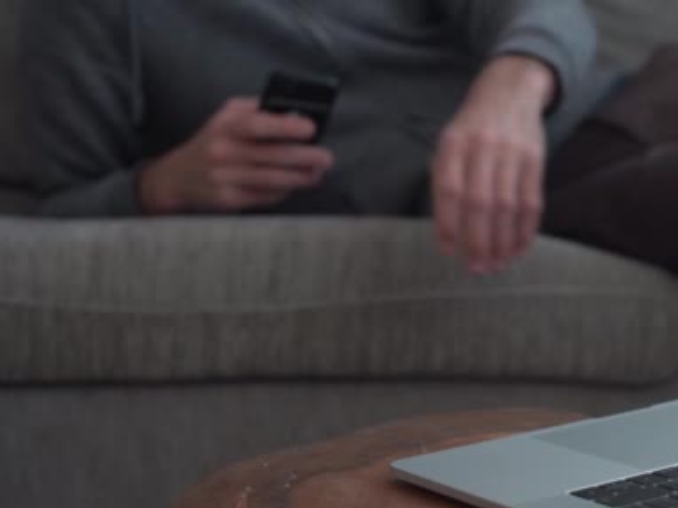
Looking at the smartphone @ <302, 98>, how wide is it? -> Roughly 0.06 metres
Please tell me whether the laptop trackpad @ <675, 432> or the smartphone @ <302, 98> is farther from the camera. -> The smartphone
